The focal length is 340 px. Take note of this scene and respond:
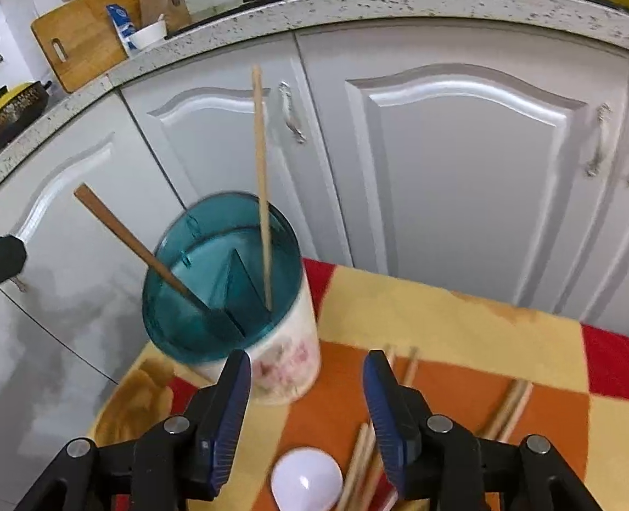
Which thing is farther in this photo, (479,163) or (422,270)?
(422,270)

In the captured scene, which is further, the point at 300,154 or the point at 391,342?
the point at 300,154

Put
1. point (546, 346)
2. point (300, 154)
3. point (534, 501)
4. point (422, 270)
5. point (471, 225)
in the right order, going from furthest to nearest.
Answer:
point (422, 270), point (300, 154), point (471, 225), point (546, 346), point (534, 501)

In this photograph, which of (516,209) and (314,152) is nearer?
(516,209)

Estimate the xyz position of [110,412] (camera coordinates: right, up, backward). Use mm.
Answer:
(-223, -170, -293)

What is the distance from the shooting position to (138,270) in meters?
0.743

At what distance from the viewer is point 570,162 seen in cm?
34.6

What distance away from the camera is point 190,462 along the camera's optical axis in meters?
0.067

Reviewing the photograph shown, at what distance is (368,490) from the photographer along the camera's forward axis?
19.7 centimetres

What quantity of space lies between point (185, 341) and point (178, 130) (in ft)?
1.822

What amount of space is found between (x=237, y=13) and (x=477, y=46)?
0.323 meters

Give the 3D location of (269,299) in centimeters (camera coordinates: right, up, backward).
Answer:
(-3.3, -3.2, -24.5)

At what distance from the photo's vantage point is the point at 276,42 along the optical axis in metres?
0.408

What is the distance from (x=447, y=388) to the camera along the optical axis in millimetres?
245

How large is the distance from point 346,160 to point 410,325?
32.3cm

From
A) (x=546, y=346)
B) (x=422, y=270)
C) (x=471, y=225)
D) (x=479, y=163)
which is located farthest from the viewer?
(x=422, y=270)

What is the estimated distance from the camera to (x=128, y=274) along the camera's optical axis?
718 millimetres

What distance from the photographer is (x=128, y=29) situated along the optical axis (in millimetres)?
722

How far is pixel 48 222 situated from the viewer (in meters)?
0.513

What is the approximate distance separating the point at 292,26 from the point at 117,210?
1.794ft

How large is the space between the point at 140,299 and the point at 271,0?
2.367 feet

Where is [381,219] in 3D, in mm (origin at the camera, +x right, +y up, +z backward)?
(120, 65, -594)

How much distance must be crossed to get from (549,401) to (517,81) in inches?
13.68
